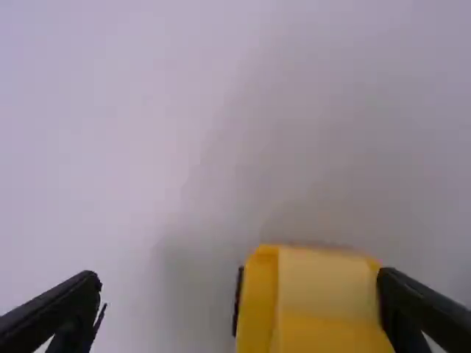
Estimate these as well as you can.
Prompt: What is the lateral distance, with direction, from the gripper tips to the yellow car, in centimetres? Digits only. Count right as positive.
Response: 2.0

